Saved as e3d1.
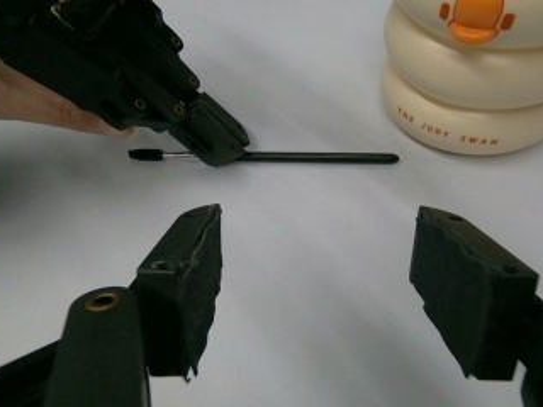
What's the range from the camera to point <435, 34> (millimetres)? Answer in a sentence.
From the viewpoint of this photo, point <435, 34> is 155 mm away.
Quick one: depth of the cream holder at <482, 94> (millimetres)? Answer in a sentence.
Looking through the camera, the cream holder at <482, 94> is about 158 mm away.
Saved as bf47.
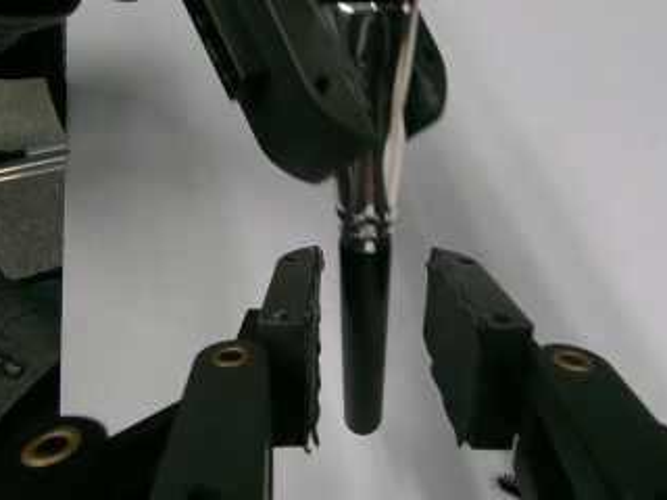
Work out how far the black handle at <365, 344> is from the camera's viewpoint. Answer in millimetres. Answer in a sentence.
The distance between the lens and the black handle at <365, 344> is 111 mm.
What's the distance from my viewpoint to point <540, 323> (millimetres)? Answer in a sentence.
Looking through the camera, point <540, 323> is about 190 mm away.
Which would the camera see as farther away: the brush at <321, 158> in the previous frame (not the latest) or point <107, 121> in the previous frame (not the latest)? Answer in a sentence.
When the brush at <321, 158> in the previous frame (not the latest) and point <107, 121> in the previous frame (not the latest) are compared by camera distance, the farther is the brush at <321, 158> in the previous frame (not the latest).
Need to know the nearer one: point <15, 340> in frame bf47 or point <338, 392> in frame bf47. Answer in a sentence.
Out of point <15, 340> in frame bf47 and point <338, 392> in frame bf47, closest to the camera is point <338, 392> in frame bf47.
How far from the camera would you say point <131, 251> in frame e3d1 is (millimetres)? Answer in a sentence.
The distance between the camera and point <131, 251> in frame e3d1 comes out to 211 mm.
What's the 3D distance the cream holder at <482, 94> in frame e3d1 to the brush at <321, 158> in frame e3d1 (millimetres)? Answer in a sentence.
The distance from the cream holder at <482, 94> in frame e3d1 to the brush at <321, 158> in frame e3d1 is 88 mm.
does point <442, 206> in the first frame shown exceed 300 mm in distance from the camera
No
